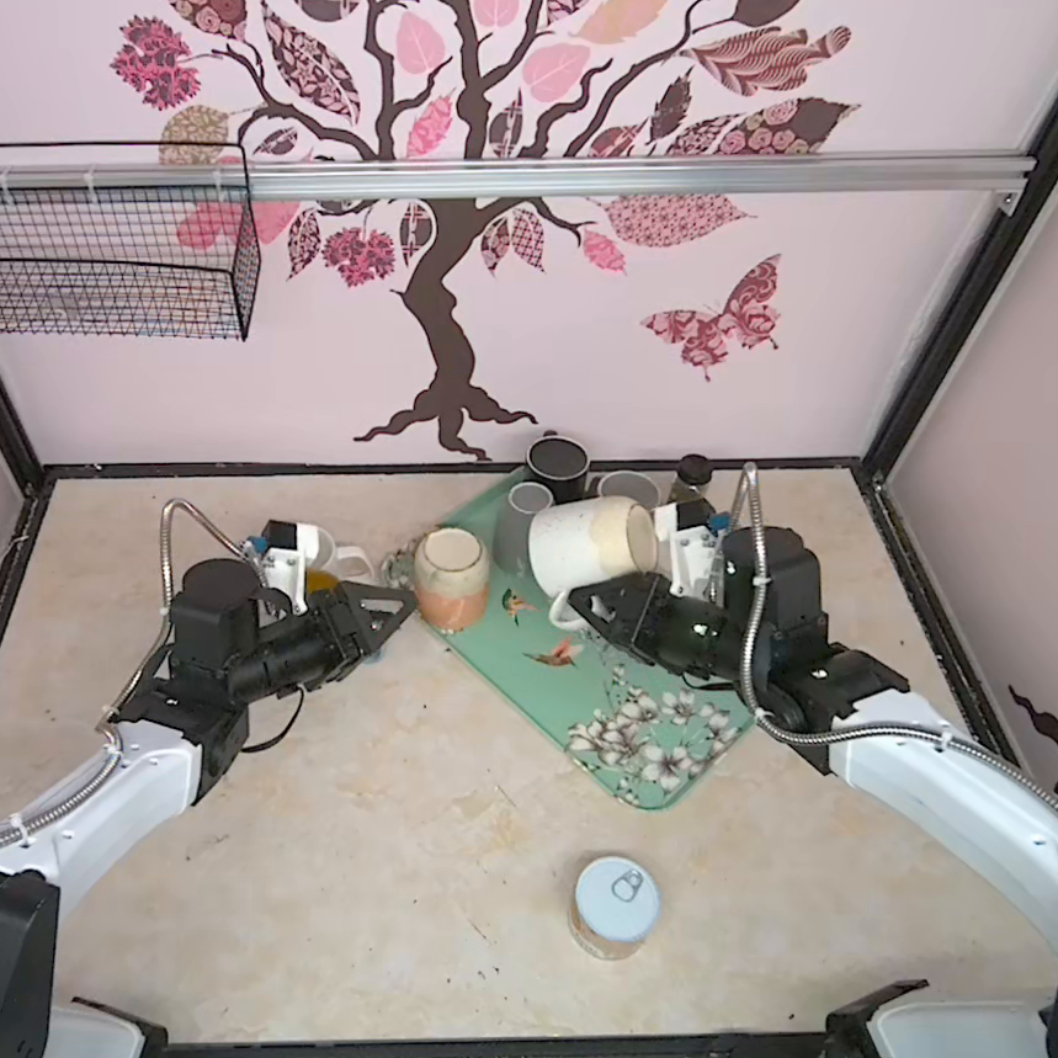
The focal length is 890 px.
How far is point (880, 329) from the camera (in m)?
1.155
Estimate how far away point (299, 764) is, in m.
0.959
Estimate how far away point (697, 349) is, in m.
1.166
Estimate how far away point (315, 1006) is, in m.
0.806
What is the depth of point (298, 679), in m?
0.741
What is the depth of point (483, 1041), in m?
0.792
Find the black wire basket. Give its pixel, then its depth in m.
(16, 223), 0.950 m
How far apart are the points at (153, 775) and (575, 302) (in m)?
0.772
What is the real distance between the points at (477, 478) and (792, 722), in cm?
66.8
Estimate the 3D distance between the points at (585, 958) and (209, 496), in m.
0.732
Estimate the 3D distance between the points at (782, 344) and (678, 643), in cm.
62.1
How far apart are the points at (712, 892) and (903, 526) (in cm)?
64.4
